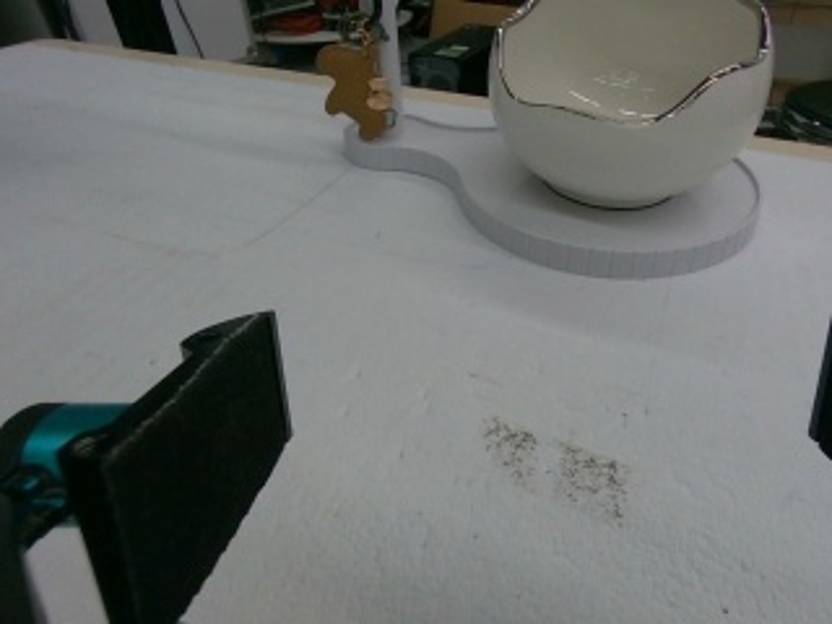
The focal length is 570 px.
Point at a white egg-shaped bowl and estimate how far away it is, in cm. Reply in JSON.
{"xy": [633, 79], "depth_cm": 32.0}
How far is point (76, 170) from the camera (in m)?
0.351
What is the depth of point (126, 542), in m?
0.055
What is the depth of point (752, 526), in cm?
17.0
